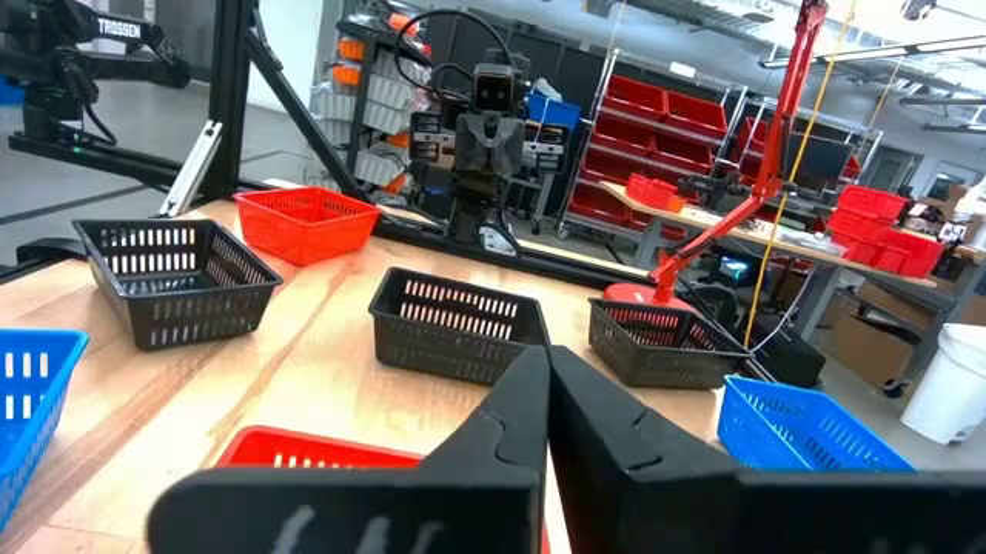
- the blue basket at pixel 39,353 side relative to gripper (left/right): left
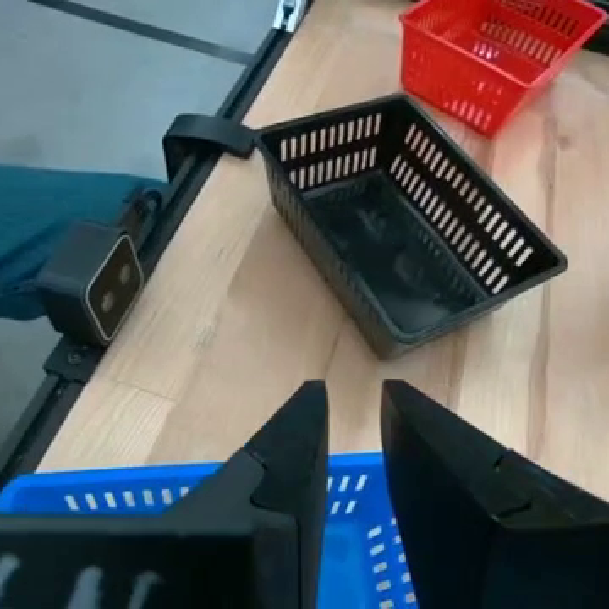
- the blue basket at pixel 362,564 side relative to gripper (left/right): right
